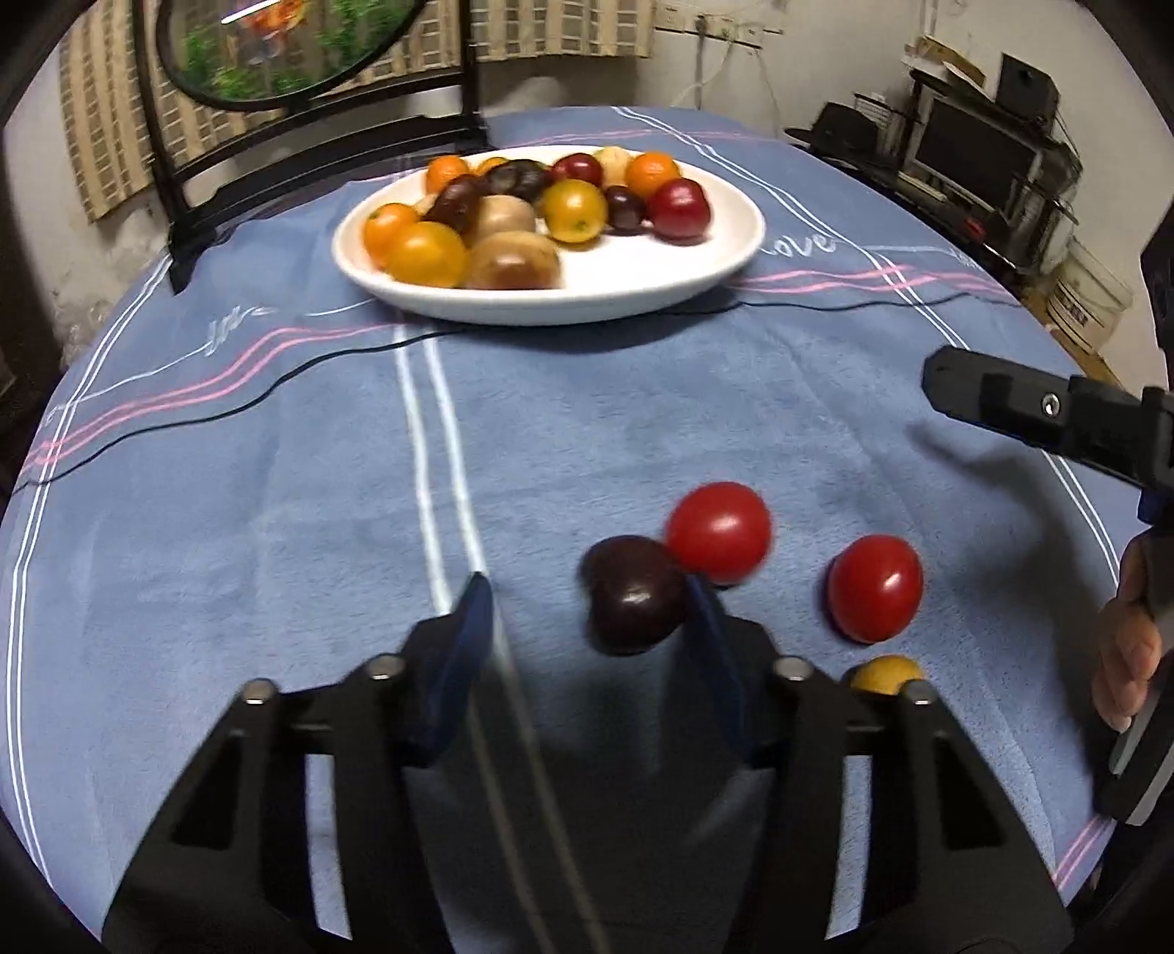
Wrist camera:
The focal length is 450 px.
In this photo, which edge of the small yellow fruit located at (885, 674) faces toward the dark plum: right or left?
Left
To carry the small yellow fruit located at (885, 674) over to the dark plum, should the arm head toward the left side of the frame?
Yes
